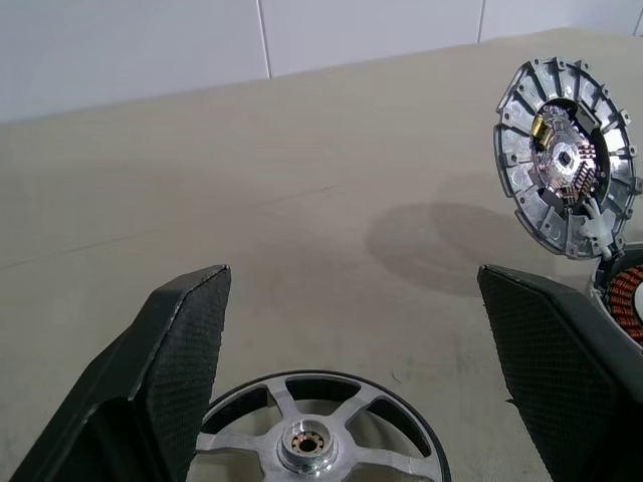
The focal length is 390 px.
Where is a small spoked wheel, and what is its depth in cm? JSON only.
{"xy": [306, 446], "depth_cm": 11.4}
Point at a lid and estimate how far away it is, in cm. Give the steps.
Location: (566, 155)
Endpoints: (547, 58), (586, 257)
Size in pixels = sqrt((586 - 547)^2 + (257 - 58)^2) = 203 px
Real size ≈ 9.2 cm
Depth = focal length * real size / size in pixels = 390 * 9.2 / 203 = 17.7 cm
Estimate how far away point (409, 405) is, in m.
0.134
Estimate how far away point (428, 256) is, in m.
0.223
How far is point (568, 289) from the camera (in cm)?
7.5
